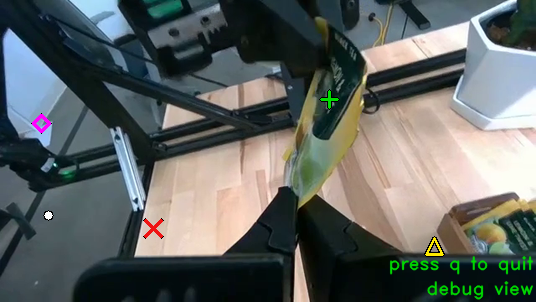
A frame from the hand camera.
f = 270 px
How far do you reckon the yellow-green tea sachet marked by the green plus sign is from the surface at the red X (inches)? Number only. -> 17.7
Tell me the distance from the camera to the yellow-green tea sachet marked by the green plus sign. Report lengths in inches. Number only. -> 3.9
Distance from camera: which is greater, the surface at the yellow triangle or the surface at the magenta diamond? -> surface at the magenta diamond
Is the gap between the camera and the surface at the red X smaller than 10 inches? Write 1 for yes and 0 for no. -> 0
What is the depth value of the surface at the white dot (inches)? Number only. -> 69.7
